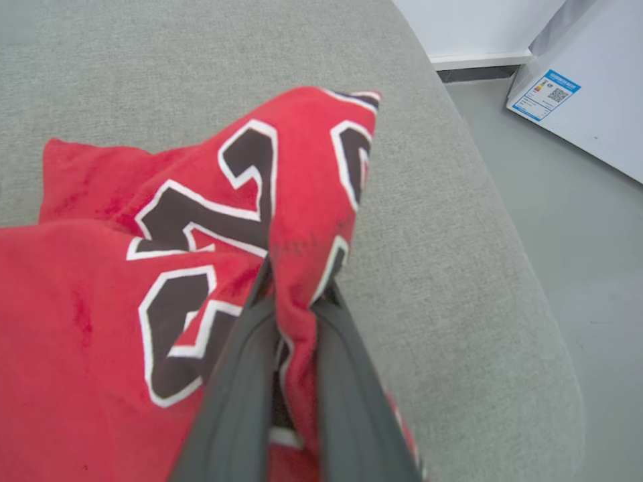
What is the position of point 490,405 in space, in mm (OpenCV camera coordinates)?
(92, 90, 187)

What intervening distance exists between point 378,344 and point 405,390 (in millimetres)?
27

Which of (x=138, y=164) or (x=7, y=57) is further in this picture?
(x=7, y=57)

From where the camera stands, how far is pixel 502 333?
20.4cm

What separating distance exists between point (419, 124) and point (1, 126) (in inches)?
11.30

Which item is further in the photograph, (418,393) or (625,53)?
(625,53)

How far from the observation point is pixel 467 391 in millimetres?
187

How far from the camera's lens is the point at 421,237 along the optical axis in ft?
0.72

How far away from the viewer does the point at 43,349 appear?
12.1 cm

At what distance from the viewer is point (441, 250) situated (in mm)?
218

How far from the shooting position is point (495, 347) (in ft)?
0.66

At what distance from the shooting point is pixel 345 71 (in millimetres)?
262

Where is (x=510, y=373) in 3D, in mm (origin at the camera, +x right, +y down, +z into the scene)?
(108, 76, 196)

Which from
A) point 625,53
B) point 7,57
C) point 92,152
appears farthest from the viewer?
point 625,53

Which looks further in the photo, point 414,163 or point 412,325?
point 414,163

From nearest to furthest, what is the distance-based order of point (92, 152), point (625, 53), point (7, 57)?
point (92, 152) → point (7, 57) → point (625, 53)

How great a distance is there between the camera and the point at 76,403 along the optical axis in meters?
0.12

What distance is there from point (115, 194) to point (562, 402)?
272 millimetres

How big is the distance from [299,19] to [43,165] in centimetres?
23.0

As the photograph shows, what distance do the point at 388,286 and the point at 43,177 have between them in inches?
7.99

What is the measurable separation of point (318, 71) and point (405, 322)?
7.71 inches

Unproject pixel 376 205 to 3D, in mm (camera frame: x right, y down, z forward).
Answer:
(35, -24, 220)

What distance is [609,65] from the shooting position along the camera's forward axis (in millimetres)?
615
